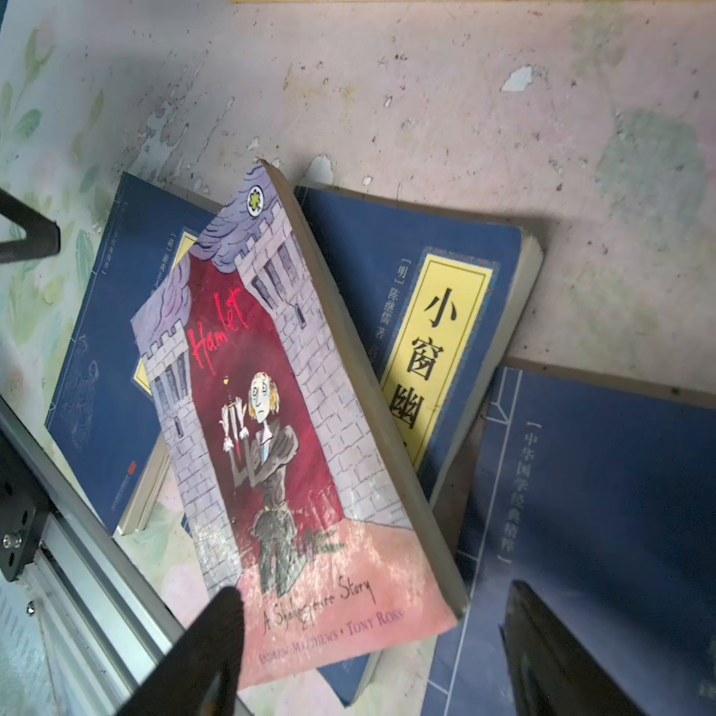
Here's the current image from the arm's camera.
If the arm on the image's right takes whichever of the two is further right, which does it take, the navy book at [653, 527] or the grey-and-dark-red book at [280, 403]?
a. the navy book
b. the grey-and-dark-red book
a
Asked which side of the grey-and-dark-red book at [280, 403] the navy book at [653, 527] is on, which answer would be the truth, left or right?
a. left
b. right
b
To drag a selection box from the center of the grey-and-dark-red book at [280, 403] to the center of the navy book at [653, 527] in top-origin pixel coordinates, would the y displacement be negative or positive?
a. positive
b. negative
a
